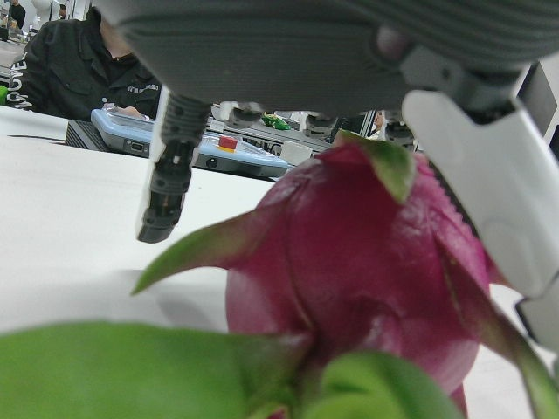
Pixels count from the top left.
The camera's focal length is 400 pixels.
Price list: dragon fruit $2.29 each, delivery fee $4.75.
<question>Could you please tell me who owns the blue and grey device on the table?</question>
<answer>I'm sorry, but the photo doesn't show who owns it.</answer>
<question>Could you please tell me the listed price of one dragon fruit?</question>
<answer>$2.29 each.</answer>
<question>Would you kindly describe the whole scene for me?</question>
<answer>A pinkish-red dragon fruit with green, leaf-like scales sits close to the camera on a white surface, with parts of a robotic gripper around it. Behind it are a blue and grey device with a red button and a person in dark clothing. Other equipment can be seen further back.</answer>
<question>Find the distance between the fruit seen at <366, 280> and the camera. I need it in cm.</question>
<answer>10</answer>
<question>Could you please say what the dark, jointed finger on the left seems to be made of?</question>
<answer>It seems to be made of plastic or metal, though the photo can't confirm which.</answer>
